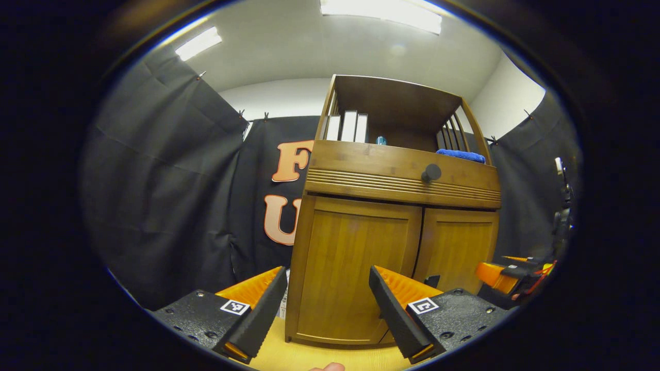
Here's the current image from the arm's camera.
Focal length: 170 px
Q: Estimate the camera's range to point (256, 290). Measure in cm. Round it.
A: about 9 centimeters
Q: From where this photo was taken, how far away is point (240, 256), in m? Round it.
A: about 0.92 meters
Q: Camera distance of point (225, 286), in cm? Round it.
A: about 74 centimeters
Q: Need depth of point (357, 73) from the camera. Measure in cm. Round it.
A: about 167 centimeters
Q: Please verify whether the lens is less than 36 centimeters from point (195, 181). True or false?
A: false
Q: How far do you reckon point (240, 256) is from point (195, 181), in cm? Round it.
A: about 62 centimeters
